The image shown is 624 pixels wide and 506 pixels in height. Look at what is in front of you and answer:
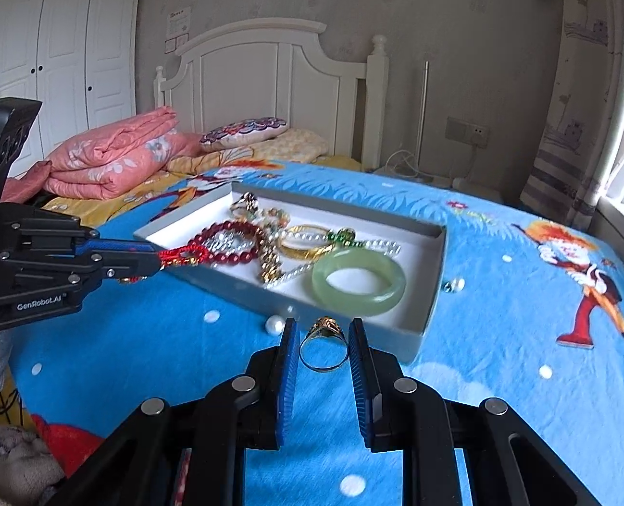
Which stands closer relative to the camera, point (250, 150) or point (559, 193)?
point (559, 193)

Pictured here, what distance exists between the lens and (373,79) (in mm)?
1017

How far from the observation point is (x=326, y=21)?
1011mm

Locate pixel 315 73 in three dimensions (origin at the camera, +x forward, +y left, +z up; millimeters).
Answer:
(1126, -9, 784)

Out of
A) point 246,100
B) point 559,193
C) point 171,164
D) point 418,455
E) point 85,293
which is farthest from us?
point 246,100

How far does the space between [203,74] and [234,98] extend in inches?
11.88

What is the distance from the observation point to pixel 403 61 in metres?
0.961

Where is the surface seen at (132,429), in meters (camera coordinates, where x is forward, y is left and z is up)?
(0.055, 0.046, -0.044)

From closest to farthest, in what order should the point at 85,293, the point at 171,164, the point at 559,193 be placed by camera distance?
the point at 85,293, the point at 559,193, the point at 171,164

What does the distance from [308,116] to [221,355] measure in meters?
1.252

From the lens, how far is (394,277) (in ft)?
0.789

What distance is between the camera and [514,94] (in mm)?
803

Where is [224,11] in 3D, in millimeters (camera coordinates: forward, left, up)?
(1189, 500, 1343)

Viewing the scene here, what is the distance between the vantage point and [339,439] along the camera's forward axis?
140 millimetres

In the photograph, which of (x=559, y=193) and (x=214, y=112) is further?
(x=214, y=112)

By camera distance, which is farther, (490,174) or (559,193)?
(490,174)

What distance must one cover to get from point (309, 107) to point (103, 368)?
1292 millimetres

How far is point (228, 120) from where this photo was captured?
4.794 feet

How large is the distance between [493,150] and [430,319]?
1.092 metres

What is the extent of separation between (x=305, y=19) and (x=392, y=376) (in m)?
1.468

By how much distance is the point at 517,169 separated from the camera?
3.045ft

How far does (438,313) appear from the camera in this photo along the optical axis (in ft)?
0.744

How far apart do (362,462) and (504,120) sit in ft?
3.925
